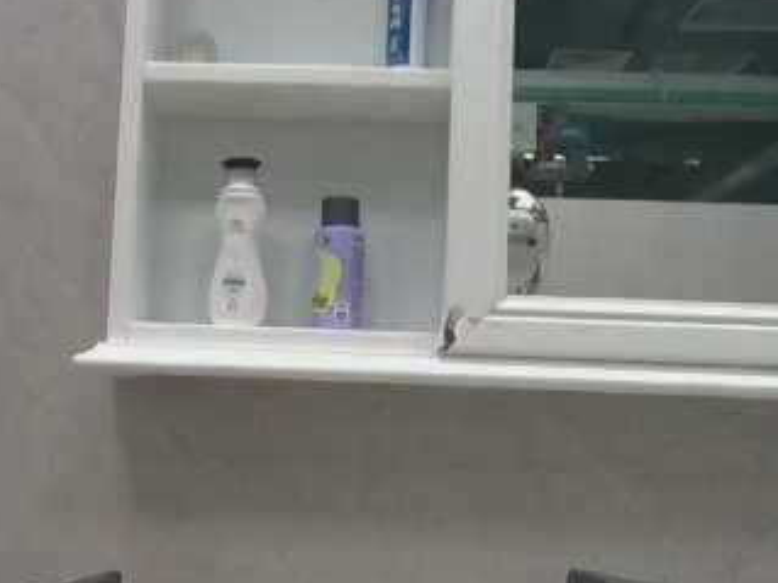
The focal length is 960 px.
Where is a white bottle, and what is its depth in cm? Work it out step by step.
Location: (235, 306)
Edge pixels: (236, 157), (236, 325)
Span in the image = 325 - 157 = 168 px
Actual span ~ 14.3 cm
Distance = focal length * actual span / span in the image = 960 * 14.3 / 168 = 81.7 cm
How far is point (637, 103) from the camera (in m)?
0.789
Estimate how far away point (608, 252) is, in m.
0.786
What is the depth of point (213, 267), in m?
0.870
